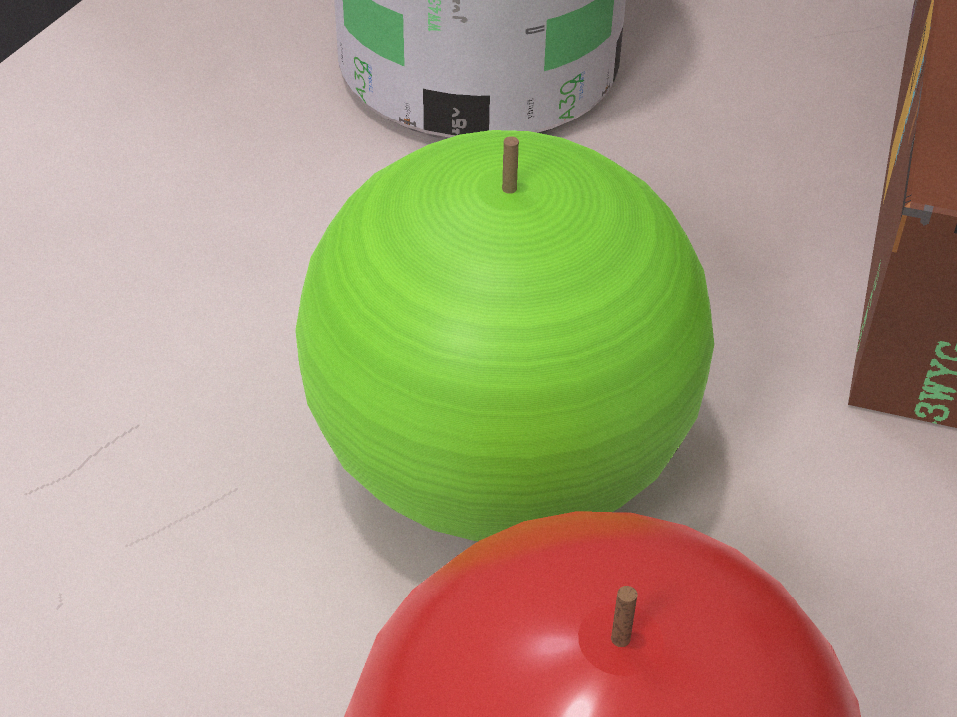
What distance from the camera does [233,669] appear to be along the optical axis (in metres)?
0.274

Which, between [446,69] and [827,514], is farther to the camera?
[446,69]

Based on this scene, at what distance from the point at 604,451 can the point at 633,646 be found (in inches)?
2.49

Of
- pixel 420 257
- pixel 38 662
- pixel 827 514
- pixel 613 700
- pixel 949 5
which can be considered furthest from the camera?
pixel 949 5

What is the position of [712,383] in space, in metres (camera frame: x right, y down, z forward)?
(0.050, 0.005, 0.324)

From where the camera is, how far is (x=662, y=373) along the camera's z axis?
0.840ft

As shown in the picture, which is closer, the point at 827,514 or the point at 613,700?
the point at 613,700

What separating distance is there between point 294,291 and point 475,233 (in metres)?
0.099

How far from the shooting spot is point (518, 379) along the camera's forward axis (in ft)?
0.806

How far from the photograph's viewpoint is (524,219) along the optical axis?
0.829 feet

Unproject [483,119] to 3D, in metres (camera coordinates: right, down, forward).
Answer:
(0.001, -0.058, 0.369)

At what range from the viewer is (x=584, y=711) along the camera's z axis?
190 mm

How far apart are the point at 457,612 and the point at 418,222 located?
7.6 centimetres

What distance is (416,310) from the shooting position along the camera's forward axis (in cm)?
24.9

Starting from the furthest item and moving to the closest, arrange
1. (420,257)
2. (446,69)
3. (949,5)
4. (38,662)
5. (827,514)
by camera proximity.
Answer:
(446,69) > (949,5) > (827,514) > (38,662) > (420,257)

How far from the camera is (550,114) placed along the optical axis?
1.225 feet

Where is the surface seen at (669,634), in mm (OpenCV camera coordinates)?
(25, 36, 197)

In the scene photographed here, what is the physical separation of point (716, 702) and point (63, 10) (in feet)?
0.992

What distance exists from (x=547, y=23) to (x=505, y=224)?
116mm

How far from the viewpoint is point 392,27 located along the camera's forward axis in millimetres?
358

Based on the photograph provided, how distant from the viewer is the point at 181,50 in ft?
1.329

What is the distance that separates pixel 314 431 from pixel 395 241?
0.070m

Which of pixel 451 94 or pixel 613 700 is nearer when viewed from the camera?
pixel 613 700
